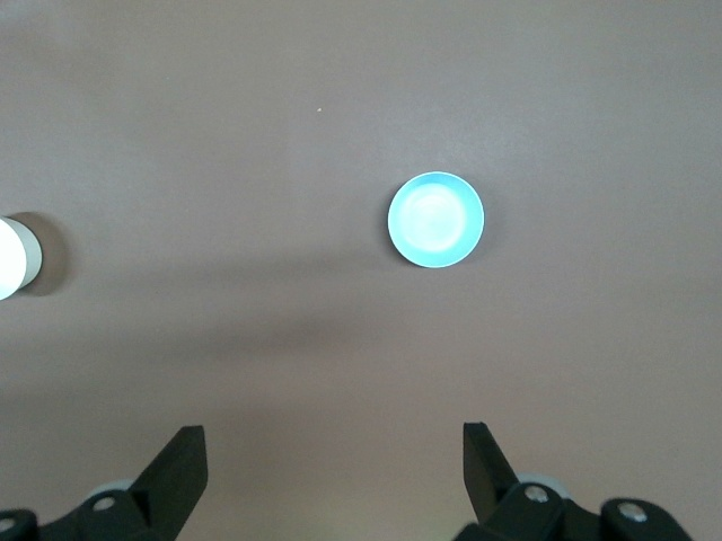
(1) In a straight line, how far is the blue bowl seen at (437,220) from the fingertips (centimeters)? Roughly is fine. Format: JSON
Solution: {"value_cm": 45}
